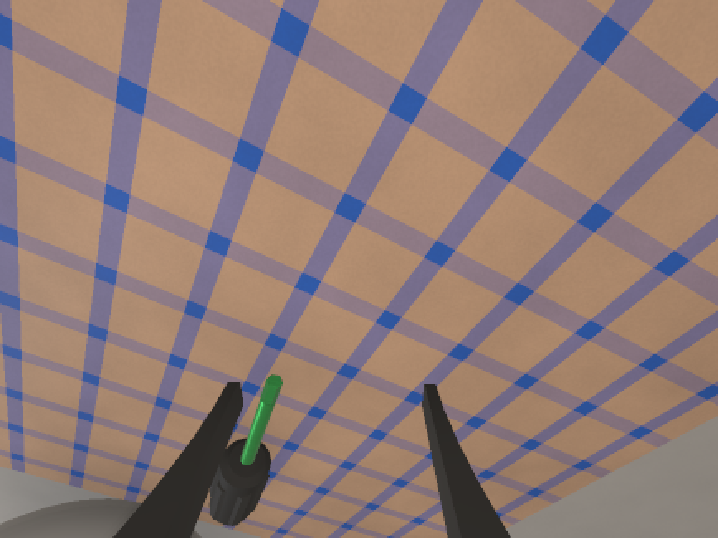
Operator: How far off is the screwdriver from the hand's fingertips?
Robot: approx. 5.9 centimetres
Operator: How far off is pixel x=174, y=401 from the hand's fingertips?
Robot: approx. 7.5 centimetres
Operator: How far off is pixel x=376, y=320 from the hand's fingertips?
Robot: approx. 3.0 centimetres
